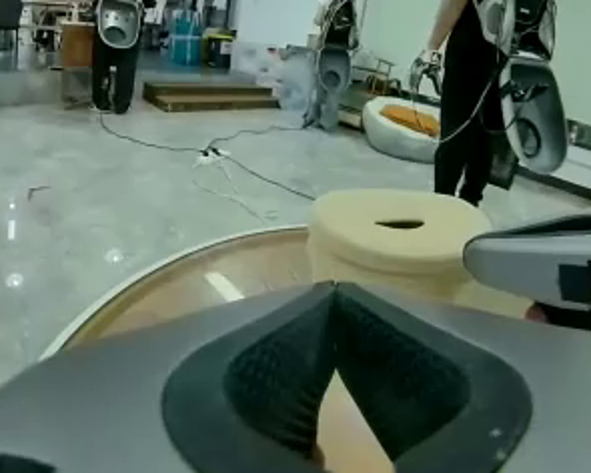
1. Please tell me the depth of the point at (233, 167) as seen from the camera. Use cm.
Approx. 174.2 cm.
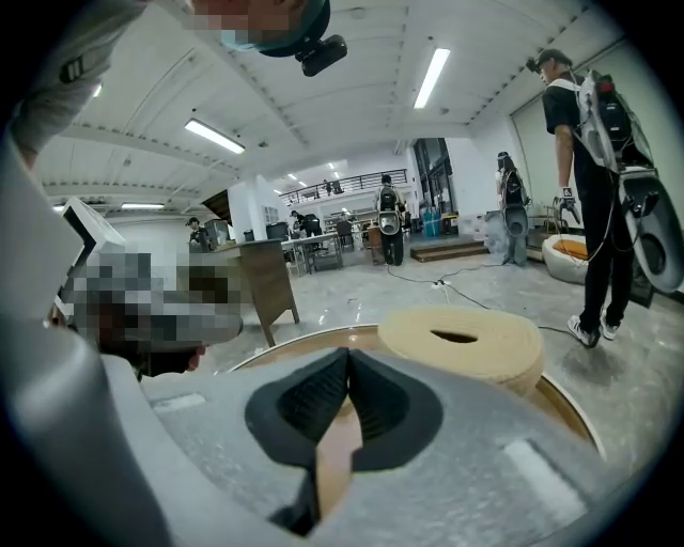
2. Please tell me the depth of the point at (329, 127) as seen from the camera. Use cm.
Approx. 264.1 cm.
